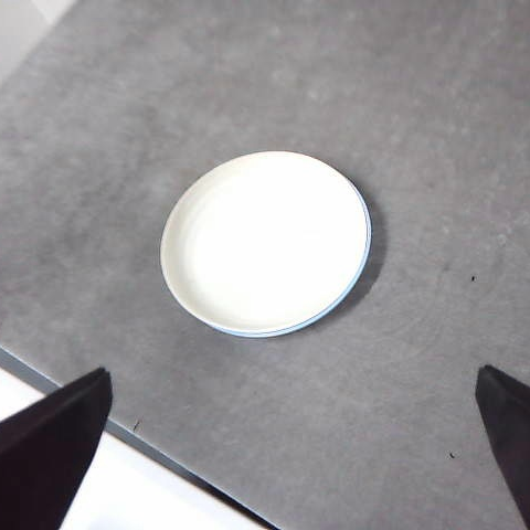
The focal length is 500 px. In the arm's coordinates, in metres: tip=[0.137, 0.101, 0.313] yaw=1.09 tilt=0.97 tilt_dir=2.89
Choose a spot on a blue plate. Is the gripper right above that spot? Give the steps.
Blue plate: at (362, 234)
Spot straight below the gripper: (418, 513)
Error right in the picture ≈ -0.019 m
Error up in the picture ≈ 0.230 m
Picture right, in the arm's axes = (cos(yaw), sin(yaw)) = (cos(1.09), sin(1.09)) = (0.462, 0.887)
Picture up, in the arm's axes = (-sin(yaw), cos(yaw)) = (-0.887, 0.462)
Move = error right × picture right + error up × picture up = -0.019 × (0.462, 0.887) + 0.230 × (-0.887, 0.462) = (-0.213, 0.089) m
New position = tip + move = (0.137, 0.101) + (-0.213, 0.089) = (-0.076, 0.190) m
Distance to move = √((-0.213)² + 0.089²) = 0.231 m
Lined up (within 0.02 m)? 0.231 ≥ 0.02, so no
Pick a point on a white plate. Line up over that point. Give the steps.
White plate: at (264, 242)
Spot straight below the gripper: (418, 513)
Error right in the picture ≈ -0.118 m
Error up in the picture ≈ 0.244 m
Picture right, in the arm's axes = (cos(yaw), sin(yaw)) = (cos(1.09), sin(1.09)) = (0.462, 0.887)
Picture up, in the arm's axes = (-sin(yaw), cos(yaw)) = (-0.887, 0.462)
Move = error right × picture right + error up × picture up = -0.118 × (0.462, 0.887) + 0.244 × (-0.887, 0.462) = (-0.271, 0.008) m
New position = tip + move = (0.137, 0.101) + (-0.271, 0.008) = (-0.134, 0.109) m
Distance to move = √((-0.271)² + 0.008²) = 0.271 m
Lined up already (within 0.02 m)? 0.271 ≥ 0.02, so no
